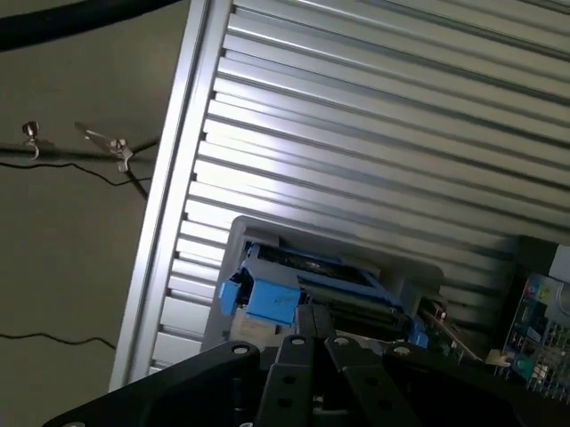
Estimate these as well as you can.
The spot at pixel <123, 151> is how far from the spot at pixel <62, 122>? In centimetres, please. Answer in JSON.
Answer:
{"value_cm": 60.5}
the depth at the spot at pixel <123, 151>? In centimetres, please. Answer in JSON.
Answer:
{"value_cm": 80.3}
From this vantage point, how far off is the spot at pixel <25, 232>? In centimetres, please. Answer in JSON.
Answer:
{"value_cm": 124.2}
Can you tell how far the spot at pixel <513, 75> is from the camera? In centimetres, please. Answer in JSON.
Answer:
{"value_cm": 33.5}
